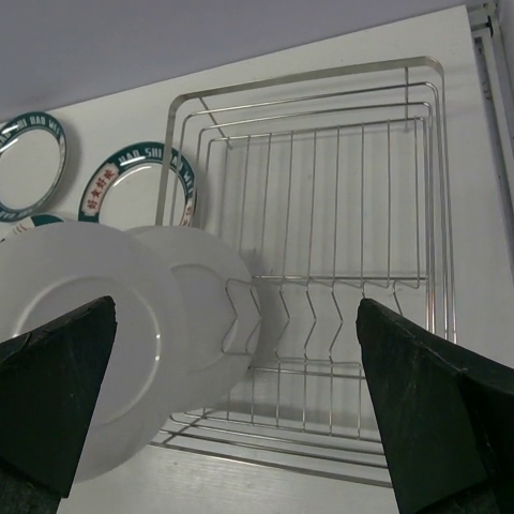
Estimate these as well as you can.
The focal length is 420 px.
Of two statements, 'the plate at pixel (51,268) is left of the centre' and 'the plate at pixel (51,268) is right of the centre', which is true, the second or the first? the first
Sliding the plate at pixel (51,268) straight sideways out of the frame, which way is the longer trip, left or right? right
